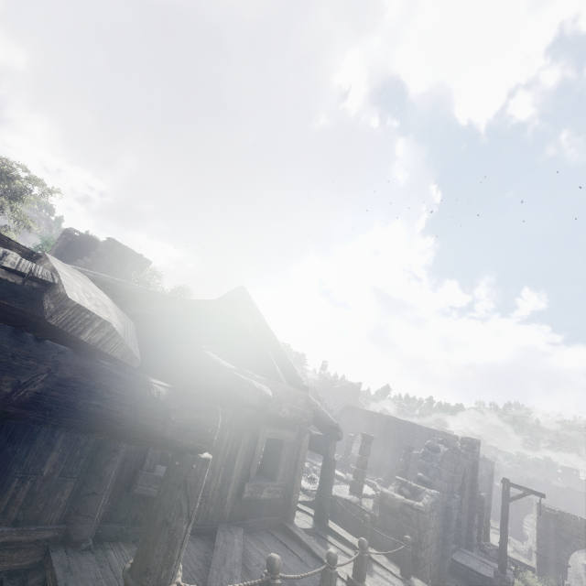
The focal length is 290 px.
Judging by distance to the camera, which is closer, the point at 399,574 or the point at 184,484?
the point at 184,484

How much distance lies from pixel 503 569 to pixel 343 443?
28.5m

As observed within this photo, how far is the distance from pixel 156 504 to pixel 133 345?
214 centimetres

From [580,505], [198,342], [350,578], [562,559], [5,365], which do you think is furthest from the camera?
[580,505]

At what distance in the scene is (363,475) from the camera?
1277 cm

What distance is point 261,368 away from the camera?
911cm

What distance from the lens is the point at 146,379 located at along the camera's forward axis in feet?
8.91

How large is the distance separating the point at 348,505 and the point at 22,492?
960cm

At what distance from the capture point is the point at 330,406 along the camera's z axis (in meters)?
67.6

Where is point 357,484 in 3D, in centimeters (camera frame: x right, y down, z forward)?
(278, 828, 1264)

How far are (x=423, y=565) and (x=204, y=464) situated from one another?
9.11 meters

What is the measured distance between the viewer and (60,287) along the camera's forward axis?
1534mm

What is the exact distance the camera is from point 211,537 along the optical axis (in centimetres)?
541

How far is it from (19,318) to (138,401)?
1.10 metres

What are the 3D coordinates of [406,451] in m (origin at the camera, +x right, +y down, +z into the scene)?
(7.03, 9.88, 18.22)

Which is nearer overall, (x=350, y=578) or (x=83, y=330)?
(x=83, y=330)

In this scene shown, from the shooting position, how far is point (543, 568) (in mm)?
24734

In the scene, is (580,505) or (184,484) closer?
(184,484)

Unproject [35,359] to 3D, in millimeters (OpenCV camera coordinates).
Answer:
(-1759, 453, 2000)

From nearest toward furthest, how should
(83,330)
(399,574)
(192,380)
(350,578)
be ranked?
(83,330) → (192,380) → (350,578) → (399,574)

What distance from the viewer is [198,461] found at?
3.01 meters

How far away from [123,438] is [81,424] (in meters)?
0.39

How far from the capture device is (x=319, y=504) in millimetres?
8602
